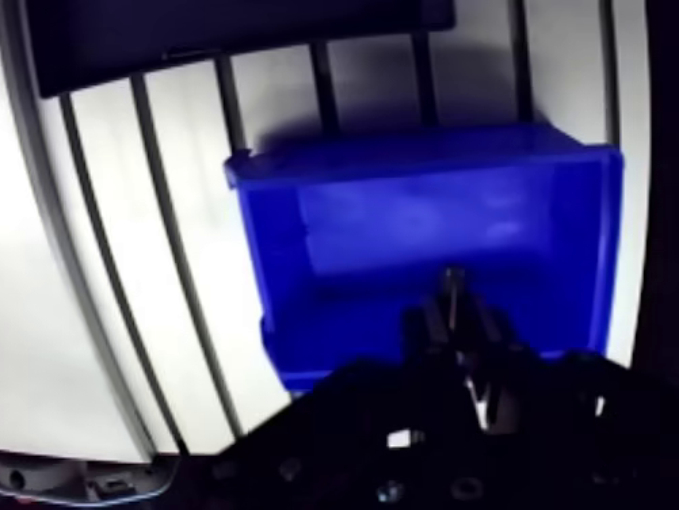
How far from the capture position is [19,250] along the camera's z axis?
291 millimetres

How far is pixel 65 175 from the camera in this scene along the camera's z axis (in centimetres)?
28.1

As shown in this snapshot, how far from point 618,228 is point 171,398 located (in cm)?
29.8

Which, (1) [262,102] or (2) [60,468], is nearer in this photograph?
(1) [262,102]

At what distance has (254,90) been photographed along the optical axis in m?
0.255

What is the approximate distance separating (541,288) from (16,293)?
0.332 metres

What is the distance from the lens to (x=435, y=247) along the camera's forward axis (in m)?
0.281

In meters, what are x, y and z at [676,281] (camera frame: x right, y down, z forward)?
(0.946, 0.072, 1.239)

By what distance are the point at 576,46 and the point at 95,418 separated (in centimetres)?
39.4

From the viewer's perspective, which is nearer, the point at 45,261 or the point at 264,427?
the point at 264,427

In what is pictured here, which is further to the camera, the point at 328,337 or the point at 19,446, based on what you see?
the point at 19,446

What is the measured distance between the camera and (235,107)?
26.6 centimetres

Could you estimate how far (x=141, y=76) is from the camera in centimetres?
25.9

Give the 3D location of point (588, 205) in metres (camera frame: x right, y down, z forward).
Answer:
(0.109, -0.022, 0.208)

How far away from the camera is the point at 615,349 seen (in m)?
0.300

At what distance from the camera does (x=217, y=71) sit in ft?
0.833

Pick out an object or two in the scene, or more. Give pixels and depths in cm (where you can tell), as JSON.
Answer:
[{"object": "blue bin", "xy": [328, 224], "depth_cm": 27.8}, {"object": "bolt", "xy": [454, 281]}]

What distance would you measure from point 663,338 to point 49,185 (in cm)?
157.4
